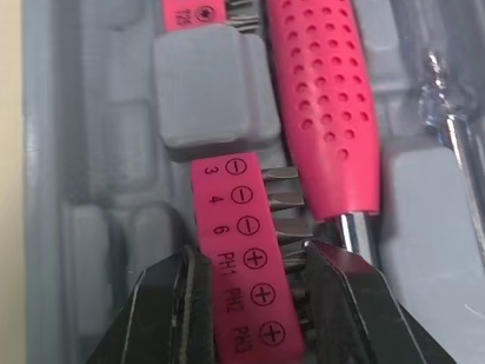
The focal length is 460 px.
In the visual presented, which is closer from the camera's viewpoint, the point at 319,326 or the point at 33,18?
the point at 319,326

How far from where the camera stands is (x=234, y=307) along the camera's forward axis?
0.096 metres

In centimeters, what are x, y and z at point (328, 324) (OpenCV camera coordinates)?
(1.5, 2.5, 8.1)

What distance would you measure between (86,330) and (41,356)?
0.036 feet

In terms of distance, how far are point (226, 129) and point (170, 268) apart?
4.2cm

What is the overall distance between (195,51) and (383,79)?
0.050 metres

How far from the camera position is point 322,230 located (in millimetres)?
113

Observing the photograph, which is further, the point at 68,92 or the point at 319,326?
the point at 68,92

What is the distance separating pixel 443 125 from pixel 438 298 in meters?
0.044

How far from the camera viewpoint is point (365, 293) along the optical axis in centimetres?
7.3

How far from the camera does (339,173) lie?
11.0 cm

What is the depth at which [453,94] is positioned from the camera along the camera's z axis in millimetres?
122

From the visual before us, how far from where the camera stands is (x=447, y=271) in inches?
4.22

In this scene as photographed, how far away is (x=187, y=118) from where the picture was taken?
4.52 inches

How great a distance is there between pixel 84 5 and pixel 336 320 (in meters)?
0.115

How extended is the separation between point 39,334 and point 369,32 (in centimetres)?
11.2

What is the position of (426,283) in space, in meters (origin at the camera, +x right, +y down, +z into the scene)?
(0.042, 0.023, 0.107)

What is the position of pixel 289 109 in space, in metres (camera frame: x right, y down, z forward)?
(0.012, -0.018, 0.117)

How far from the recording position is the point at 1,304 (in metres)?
0.126

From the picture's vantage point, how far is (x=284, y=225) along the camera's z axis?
0.111 m
